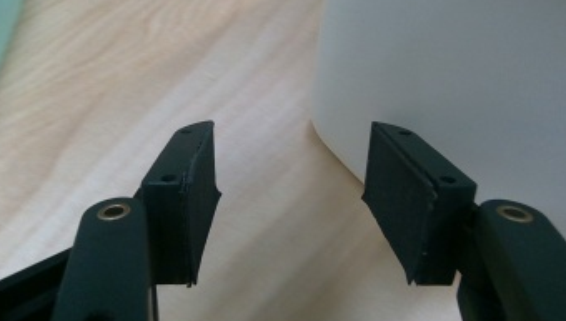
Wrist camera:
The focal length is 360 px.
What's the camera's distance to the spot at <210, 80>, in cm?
16.4 cm

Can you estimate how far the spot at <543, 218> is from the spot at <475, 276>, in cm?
1.6 cm

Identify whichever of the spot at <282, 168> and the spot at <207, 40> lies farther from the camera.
the spot at <207, 40>

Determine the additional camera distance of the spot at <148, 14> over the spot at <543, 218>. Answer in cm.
11.2 cm

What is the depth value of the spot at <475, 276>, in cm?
7.3 cm

